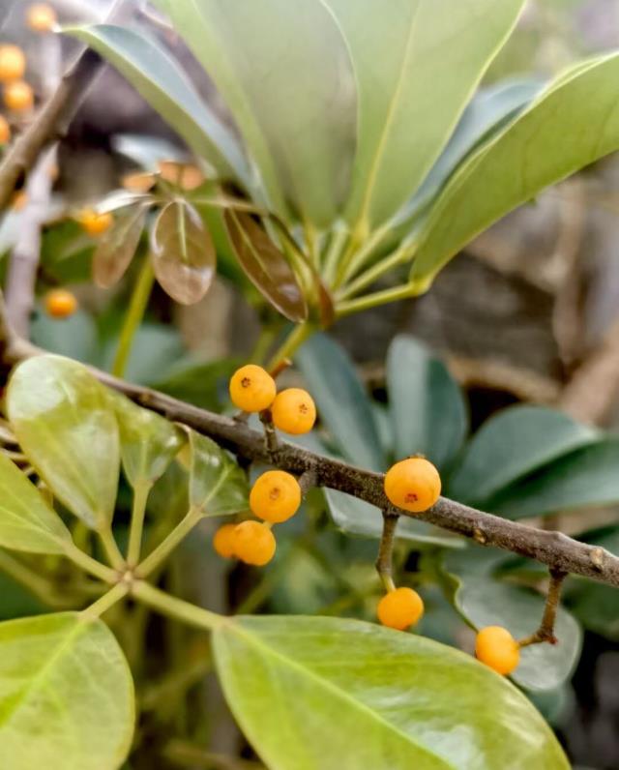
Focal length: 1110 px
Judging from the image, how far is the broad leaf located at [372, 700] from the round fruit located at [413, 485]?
around 2.2 cm
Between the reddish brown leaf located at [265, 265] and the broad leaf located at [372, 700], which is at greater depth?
the reddish brown leaf
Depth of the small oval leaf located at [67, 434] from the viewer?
around 12.0 cm
